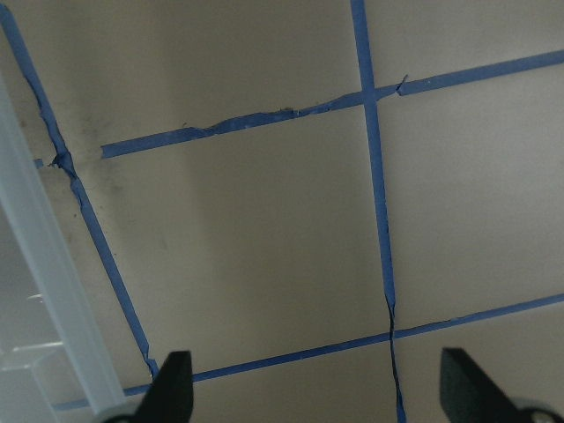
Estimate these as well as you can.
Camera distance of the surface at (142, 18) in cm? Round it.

about 28 centimetres

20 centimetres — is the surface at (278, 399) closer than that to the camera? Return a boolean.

false

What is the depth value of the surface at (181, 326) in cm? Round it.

about 38 centimetres

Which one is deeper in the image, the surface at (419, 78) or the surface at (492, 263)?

the surface at (492, 263)

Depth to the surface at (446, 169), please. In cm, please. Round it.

about 34 centimetres

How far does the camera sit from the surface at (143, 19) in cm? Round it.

about 28 centimetres

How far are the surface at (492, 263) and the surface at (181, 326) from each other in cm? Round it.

about 30 centimetres

